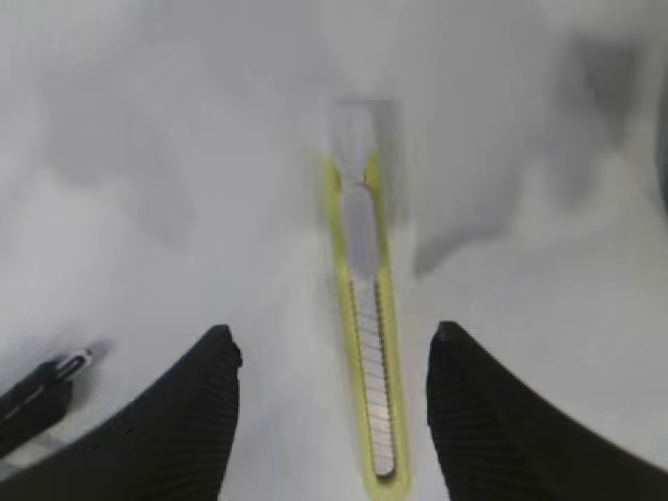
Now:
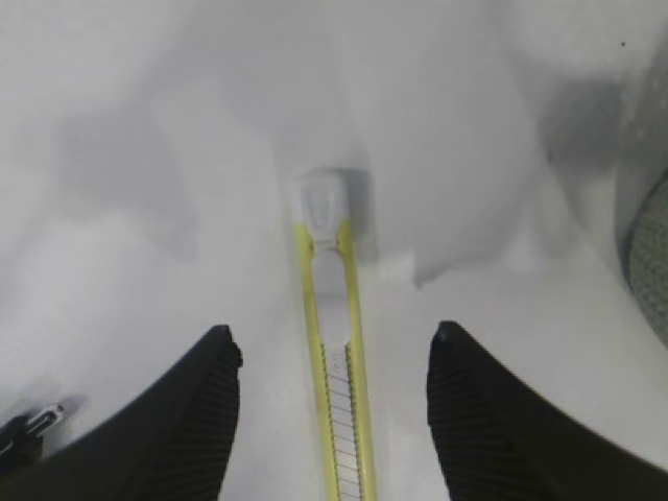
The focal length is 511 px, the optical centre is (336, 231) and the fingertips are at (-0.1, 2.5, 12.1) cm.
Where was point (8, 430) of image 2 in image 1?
[37, 375]
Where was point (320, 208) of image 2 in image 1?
[348, 141]
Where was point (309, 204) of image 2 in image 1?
[337, 137]
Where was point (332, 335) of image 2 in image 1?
[361, 272]
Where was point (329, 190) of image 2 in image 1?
[357, 122]
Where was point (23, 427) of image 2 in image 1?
[53, 371]
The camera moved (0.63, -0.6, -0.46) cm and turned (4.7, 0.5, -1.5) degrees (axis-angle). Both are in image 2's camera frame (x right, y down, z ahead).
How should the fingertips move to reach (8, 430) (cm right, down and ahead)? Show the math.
Same point in image 1: (37, 375)
Lens distortion: small
Without the rotation = (37, 375) rotated by (-4.7, -0.5, 1.5) degrees = (19, 414)
Shift in y = 414 - 430 = -16 px
Pixels from centre = 414 - 231 = 183 px
Depth = (focal length · move down - pixels from centre · move ahead) / shift = (511 · (-0.6) - 183 · (-0.46)) / (-16) = (-306.6 - (-84.18)) / (-16) = -222.42 / (-16) = 13.9 cm
Right of the camera = (x - centre x) · depth / focal length = (8 - 336) · 13.9 / 511 = -8.9 cm
Down from the camera = (y - centre y) · depth / focal length = (430 - 231) · 13.9 / 511 = 5.4 cm
From the fingertips = (right, down, depth) - fingertips = (-8.9, 5.4, 13.9) - (-0.1, 2.5, 12.1) = (-8.8, 2.9, 1.8) cm
Would the fingertips close on that exact spot? no
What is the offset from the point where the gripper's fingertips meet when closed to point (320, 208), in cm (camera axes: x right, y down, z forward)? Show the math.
Same point in image 1: (348, 141)
Lens distortion: small
Without the rotation = (348, 141) rotated by (-4.7, -0.5, 1.5) degrees = (345, 184)
Shift in x = 345 - 320 = 25 px
Pixels from centre = 345 - 336 = 9 px
Depth = (focal length · move right - pixels from centre · move ahead) / shift = (511 · 0.63 - 9 · (-0.46)) / 25 = (321.93 - (-4.14)) / 25 = 326.07 / 25 = 13.0 cm
Right of the camera = (x - centre x) · depth / focal length = (320 - 336) · 13.0 / 511 = -0.4 cm
Down from the camera = (y - centre y) · depth / focal length = (208 - 231) · 13.0 / 511 = -0.6 cm
From the fingertips = (right, down, depth) - fingertips = (-0.4, -0.6, 13.0) - (-0.1, 2.5, 12.1) = (-0.3, -3.1, 0.9) cm
Would the fingertips close on that exact spot? no
